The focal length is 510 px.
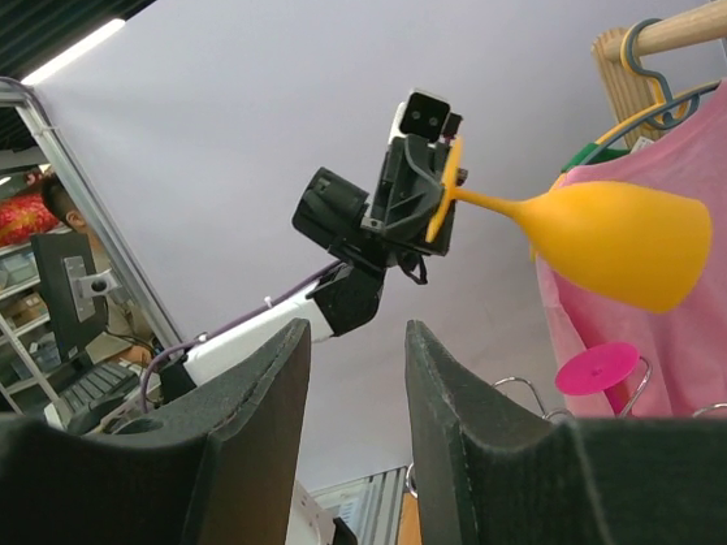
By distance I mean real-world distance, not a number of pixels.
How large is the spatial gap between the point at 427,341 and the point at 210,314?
2.897 ft

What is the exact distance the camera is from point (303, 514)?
63.9 centimetres

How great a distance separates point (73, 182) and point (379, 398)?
2.195ft

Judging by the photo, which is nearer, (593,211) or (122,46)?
(593,211)

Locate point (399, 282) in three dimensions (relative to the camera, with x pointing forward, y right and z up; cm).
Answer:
(86.6, 6.3, -1.7)

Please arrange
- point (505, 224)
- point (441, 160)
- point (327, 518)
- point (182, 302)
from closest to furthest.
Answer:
point (441, 160)
point (327, 518)
point (505, 224)
point (182, 302)

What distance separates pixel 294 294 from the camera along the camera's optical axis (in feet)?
1.882

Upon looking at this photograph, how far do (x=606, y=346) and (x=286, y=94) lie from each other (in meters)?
0.593

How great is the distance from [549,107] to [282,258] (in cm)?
49.4

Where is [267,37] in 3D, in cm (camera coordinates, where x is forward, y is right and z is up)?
(76.8, -14.7, 36.0)

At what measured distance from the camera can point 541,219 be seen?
336 mm

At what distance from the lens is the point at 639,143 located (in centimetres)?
53.8

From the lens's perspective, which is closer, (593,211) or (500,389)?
(593,211)

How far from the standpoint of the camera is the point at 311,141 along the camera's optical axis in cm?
81.1

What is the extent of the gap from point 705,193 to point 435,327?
46.3 cm

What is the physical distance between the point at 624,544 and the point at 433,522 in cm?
5.6

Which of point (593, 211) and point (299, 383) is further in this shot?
point (593, 211)

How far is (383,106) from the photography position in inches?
30.42

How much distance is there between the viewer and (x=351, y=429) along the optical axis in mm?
987

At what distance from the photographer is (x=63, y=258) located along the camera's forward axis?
881 mm

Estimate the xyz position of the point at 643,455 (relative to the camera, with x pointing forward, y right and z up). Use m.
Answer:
(0.032, 0.018, -0.012)

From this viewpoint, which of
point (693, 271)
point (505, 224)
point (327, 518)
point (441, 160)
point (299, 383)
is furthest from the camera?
point (505, 224)

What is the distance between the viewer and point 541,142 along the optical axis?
2.458ft
